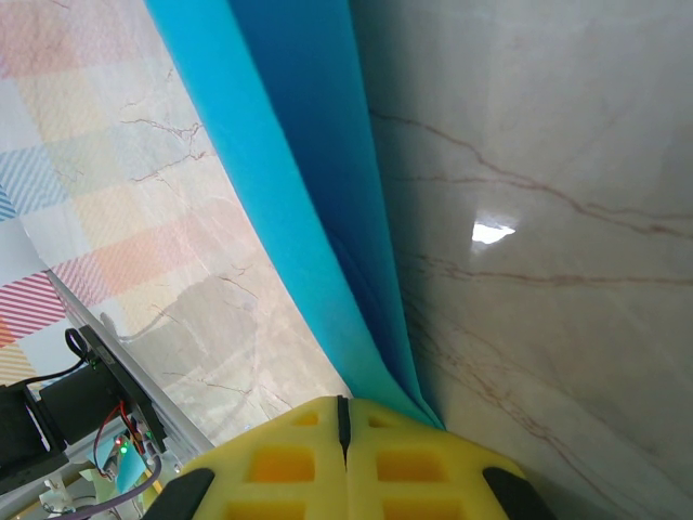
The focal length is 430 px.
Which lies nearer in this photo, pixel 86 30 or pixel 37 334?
pixel 86 30

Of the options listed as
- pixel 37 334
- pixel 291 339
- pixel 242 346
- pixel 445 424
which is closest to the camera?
pixel 445 424

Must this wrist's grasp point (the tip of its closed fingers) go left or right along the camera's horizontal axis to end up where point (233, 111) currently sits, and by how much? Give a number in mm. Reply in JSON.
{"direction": "left", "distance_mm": 17}

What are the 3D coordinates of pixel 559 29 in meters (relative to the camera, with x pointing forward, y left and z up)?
(0.037, -0.019, 0.020)

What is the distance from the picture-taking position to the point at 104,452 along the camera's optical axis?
0.430 m

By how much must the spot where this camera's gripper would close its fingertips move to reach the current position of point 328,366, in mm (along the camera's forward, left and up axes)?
(3, 4, 11)

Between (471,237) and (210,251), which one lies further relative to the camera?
(210,251)

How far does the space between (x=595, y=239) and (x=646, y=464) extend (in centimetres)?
2.8

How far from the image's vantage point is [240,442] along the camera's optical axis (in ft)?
0.230

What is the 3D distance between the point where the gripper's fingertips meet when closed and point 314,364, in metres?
0.015

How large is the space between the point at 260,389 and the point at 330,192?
3.85 inches

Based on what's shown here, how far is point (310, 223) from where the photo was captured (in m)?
0.062

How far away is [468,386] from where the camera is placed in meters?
0.065

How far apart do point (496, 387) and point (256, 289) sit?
0.211 ft

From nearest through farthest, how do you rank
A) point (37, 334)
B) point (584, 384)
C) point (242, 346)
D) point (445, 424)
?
point (584, 384) < point (445, 424) < point (242, 346) < point (37, 334)

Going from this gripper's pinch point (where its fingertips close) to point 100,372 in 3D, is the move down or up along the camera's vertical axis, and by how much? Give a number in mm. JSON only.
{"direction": "down", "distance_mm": 73}

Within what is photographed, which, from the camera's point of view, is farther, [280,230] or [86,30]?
[86,30]

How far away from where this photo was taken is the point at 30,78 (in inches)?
7.25

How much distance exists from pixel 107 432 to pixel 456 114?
0.491 m

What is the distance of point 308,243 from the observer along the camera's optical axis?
6.5 cm

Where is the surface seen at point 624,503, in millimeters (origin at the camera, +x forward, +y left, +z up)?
(53, -36, -30)

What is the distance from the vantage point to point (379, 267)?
0.203ft

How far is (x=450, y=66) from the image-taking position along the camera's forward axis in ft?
0.149

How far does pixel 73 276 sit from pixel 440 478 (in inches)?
16.59

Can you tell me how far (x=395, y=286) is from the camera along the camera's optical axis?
0.063 metres

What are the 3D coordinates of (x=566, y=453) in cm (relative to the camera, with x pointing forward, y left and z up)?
(5.6, -3.0, -2.6)

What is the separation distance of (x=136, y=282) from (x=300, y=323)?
0.456 feet
